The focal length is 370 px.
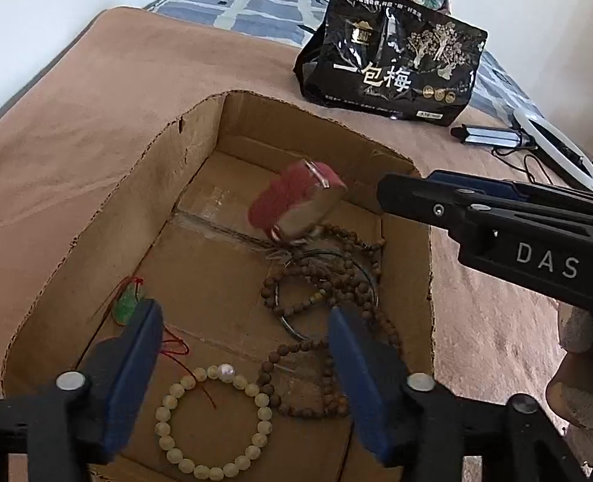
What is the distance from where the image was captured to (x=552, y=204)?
15.3 centimetres

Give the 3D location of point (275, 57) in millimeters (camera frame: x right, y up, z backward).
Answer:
(-22, 246, -461)

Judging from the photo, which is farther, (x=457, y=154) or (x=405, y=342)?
(x=457, y=154)

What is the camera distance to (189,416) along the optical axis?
171mm

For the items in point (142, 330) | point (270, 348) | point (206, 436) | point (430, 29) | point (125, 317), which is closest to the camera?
point (142, 330)

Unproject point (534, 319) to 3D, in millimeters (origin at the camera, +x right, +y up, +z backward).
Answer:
(230, -78, -301)

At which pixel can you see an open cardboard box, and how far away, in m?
(96,220), 0.161 m

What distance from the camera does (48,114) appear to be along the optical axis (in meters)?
0.28

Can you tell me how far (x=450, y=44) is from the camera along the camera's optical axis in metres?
0.40

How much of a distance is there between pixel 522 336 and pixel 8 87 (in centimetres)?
54.7

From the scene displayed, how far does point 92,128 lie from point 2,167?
89 mm

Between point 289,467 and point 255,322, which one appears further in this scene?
point 255,322

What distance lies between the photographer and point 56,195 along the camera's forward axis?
229 mm

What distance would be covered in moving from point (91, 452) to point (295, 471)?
0.14 meters

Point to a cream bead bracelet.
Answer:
[213,418]

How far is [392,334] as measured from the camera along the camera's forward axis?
0.703ft

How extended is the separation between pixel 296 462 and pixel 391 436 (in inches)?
5.18

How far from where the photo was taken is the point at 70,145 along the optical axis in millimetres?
262

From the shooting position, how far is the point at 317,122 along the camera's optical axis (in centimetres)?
27.3
